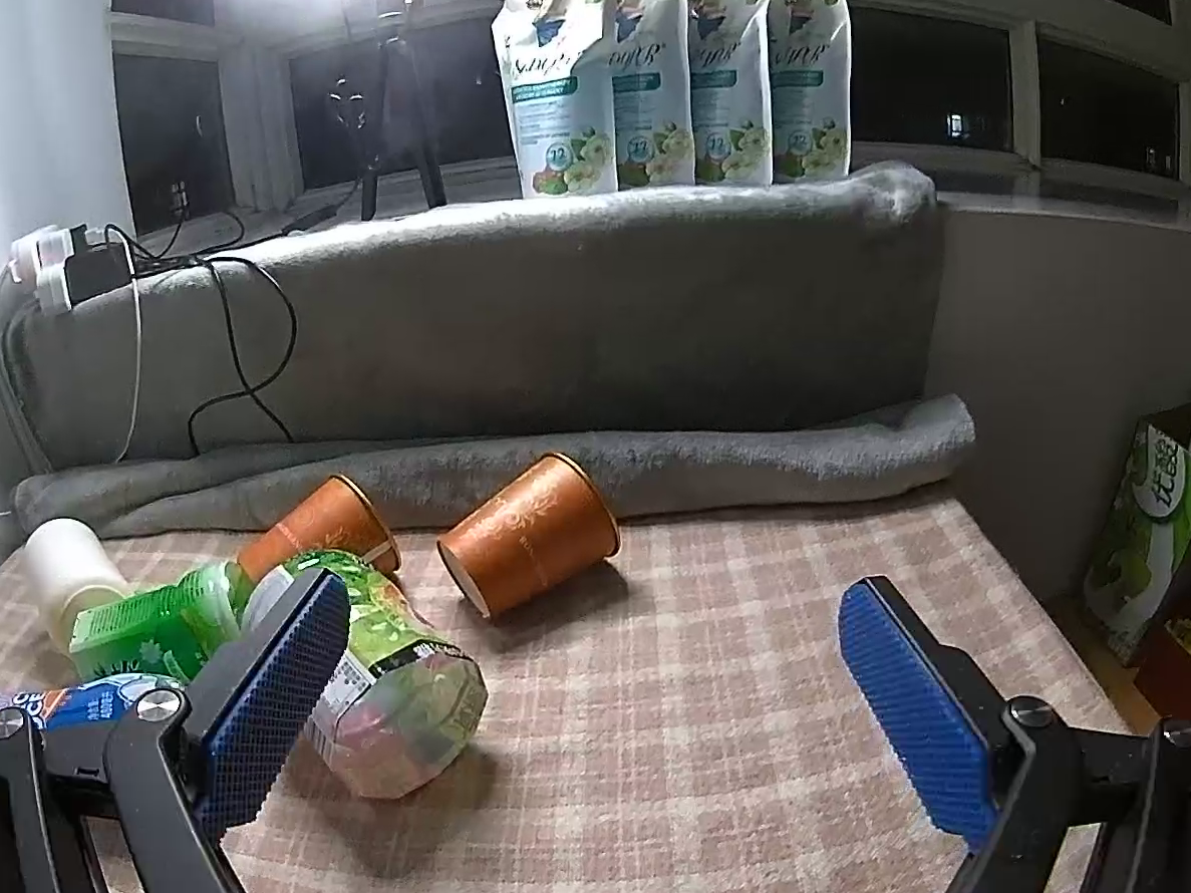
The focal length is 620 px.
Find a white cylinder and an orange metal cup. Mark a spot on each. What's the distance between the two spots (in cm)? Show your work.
White cylinder: pixel (70, 570), depth ~ 27.0 cm
Orange metal cup: pixel (549, 525), depth ~ 32.2 cm
Gap in the image plane ~ 30.1 cm
Depth gap = 32.2 - 27.0 = 5.2 cm
Total distance = sqrt(gap in the image plane**2 + depth gap**2) = sqrt(30.1**2 + 5.2**2) = 30.5 cm
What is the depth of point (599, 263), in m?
0.384
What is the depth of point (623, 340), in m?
0.406
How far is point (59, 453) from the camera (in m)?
0.450
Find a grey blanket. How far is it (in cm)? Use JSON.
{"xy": [873, 457], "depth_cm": 36.8}
